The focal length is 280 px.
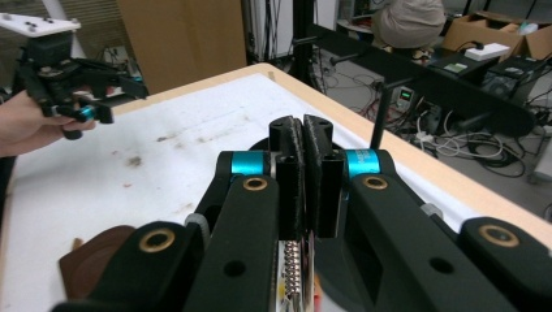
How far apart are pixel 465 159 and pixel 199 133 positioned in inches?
53.91

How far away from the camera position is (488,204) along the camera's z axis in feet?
1.215

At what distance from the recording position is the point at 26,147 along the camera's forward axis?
378mm

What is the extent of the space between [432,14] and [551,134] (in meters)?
1.044

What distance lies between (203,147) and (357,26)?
2.689 meters

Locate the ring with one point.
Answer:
[292,269]

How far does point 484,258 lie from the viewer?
0.183 feet

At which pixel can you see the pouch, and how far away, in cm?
(98, 259), 29.5 cm

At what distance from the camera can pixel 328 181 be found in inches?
3.48

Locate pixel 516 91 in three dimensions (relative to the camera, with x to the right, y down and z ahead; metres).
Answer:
(1.130, -0.305, 1.313)

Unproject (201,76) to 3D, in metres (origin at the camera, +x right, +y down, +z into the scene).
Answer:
(-0.518, -0.565, 1.974)

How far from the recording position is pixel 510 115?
19.6 centimetres

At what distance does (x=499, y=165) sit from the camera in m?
1.322

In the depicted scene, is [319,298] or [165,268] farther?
[319,298]

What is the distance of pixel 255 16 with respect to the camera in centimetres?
178.6

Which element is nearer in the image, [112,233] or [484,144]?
[112,233]

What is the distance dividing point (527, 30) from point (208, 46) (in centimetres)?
214.4

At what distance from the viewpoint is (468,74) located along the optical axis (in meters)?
1.326

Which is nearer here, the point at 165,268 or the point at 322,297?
the point at 165,268
